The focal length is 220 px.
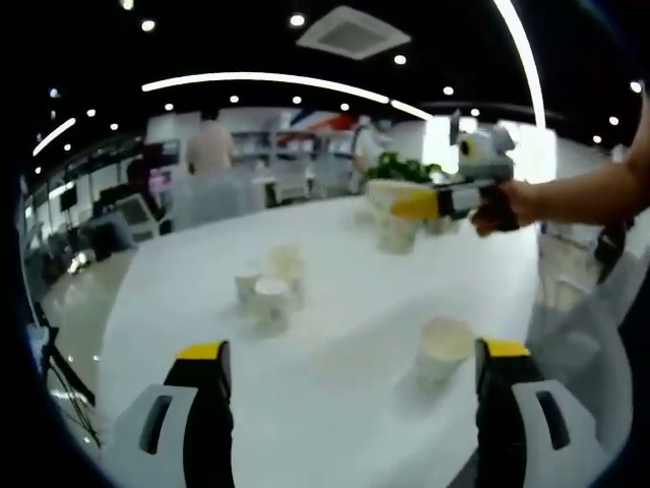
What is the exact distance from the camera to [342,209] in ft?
3.683

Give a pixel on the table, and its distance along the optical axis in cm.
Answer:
(335, 305), 41.4 cm

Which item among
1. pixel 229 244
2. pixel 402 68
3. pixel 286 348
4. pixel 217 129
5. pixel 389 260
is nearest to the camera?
pixel 286 348

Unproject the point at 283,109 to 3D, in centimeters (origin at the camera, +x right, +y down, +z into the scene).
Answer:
(-161.8, -358.9, 452.0)

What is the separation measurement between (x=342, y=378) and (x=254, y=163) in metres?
5.294

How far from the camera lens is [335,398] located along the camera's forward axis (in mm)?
232

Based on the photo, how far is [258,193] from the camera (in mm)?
2658

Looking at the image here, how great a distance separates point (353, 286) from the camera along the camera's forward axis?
47.8cm

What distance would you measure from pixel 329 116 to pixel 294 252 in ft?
20.581

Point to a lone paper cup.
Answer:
(441, 352)

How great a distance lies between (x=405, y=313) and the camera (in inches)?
15.43

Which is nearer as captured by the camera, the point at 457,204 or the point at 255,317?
the point at 457,204

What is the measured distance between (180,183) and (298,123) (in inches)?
201.05

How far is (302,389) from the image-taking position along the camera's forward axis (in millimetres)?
240

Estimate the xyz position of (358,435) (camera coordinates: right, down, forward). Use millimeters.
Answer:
(12, 213, 181)

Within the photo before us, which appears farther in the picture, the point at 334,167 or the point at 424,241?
the point at 334,167

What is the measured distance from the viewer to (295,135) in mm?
4892

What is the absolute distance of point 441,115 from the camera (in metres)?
4.972

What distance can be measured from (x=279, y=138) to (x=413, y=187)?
5482 millimetres
